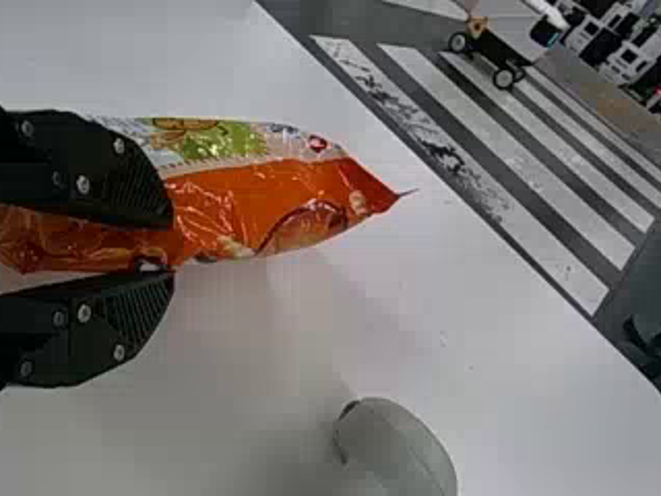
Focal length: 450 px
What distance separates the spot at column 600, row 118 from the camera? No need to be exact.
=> 5520 mm
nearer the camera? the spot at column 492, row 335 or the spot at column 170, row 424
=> the spot at column 170, row 424
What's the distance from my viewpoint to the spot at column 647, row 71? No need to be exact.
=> 7893 mm
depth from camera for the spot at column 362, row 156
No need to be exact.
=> 516 mm
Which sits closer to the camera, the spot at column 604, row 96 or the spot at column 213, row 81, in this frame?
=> the spot at column 213, row 81
